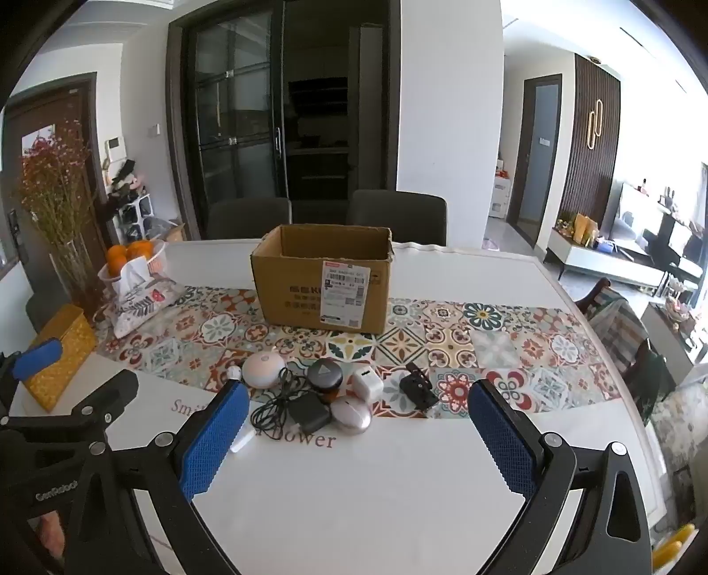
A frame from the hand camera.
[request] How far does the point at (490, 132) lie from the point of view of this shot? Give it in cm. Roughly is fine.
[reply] Around 121 cm.
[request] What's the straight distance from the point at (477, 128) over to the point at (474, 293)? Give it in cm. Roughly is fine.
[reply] About 121 cm.
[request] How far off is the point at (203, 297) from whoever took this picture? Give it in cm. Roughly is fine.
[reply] Maybe 59 cm.
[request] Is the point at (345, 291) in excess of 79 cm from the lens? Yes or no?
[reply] no
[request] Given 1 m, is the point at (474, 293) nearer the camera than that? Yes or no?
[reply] yes
